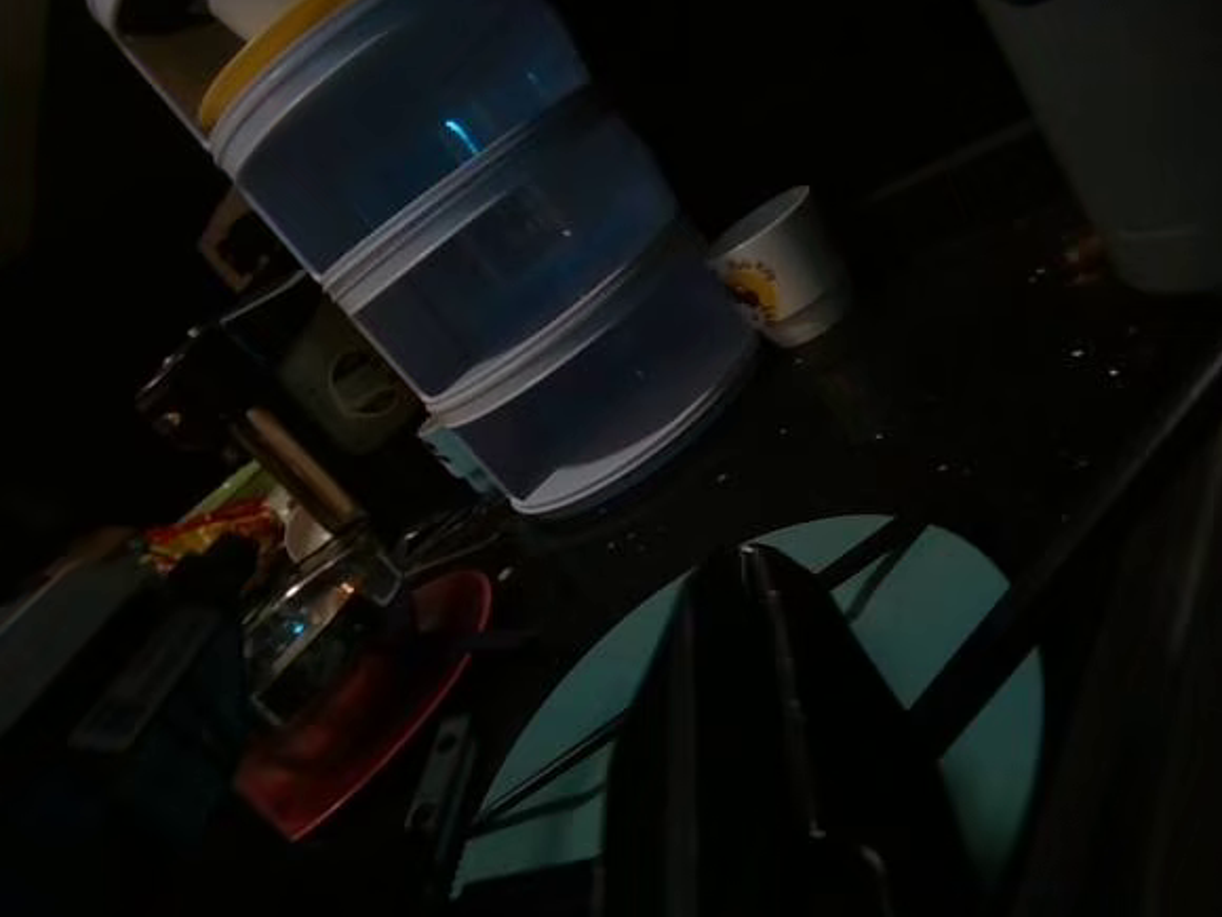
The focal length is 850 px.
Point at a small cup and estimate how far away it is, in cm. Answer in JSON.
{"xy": [780, 264], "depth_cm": 54.4}
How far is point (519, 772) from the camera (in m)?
0.341
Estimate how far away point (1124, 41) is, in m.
0.293
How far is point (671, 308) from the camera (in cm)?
56.7
